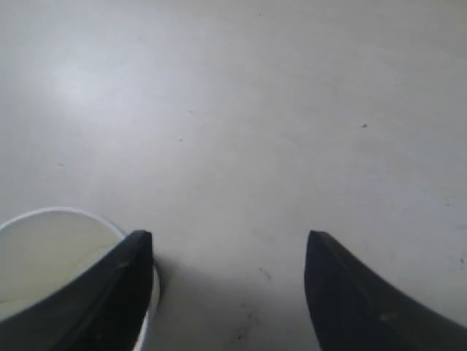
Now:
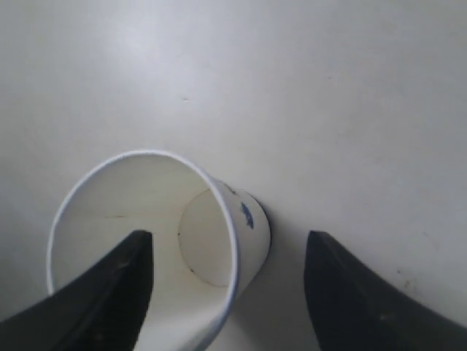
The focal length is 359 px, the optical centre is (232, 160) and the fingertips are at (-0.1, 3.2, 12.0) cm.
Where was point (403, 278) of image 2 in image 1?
[247, 310]
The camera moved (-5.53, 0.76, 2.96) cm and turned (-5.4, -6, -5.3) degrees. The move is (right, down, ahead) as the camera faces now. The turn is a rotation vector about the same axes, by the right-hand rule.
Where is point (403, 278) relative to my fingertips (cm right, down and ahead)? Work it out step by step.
Same point in image 1: (247, 310)
Lens distortion: small
Corrected for the turn = (247, 310) rotated by (5.4, 6, 5.3) degrees = (272, 275)
Shift in x = 272 - 403 = -131 px
Pixels from centre = 272 - 232 = 40 px
Depth = (focal length * move right - pixels from centre * move ahead) / shift = (359 * (-5.53) - 40 * 2.96) / (-131) = (-1985.27 - 118.4) / (-131) = -2103.67 / (-131) = 16.1 cm
Right of the camera = (x - centre x) * depth / focal length = (403 - 232) * 16.1 / 359 = 7.7 cm
Down from the camera = (y - centre y) * depth / focal length = (278 - 160) * 16.1 / 359 = 5.3 cm
From the fingertips = (right, down, depth) - fingertips = (7.7, 5.3, 16.1) - (-0.1, 3.2, 12.0) = (7.8, 2.1, 4.1) cm
If I closed now, would that point be between the fingertips? no
